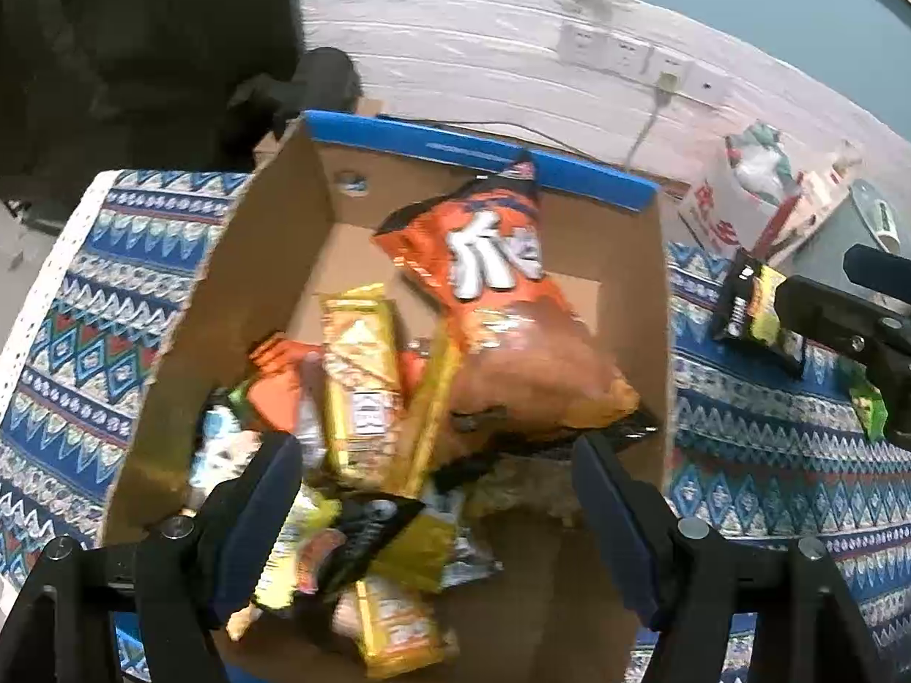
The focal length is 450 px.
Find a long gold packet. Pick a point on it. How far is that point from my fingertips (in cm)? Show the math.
Where the fingertips would meet: pixel (433, 434), depth: about 13.1 cm
Long gold packet: pixel (365, 404), depth: about 23.1 cm
Ahead = object depth - fingertip depth = 23.1 - 13.1 = 10.0 cm
Right of the fingertips: about -3.6 cm
Down from the fingertips: about 1.1 cm
Distance = sqrt(ahead^2 + right^2 + down^2) = sqrt(10.0^2 + (-3.6)^2 + 1.1^2) = 10.7 cm
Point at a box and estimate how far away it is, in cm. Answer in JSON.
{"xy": [544, 632], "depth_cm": 22.3}
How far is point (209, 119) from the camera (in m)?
0.603
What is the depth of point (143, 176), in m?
0.366
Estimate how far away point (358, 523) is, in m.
0.165
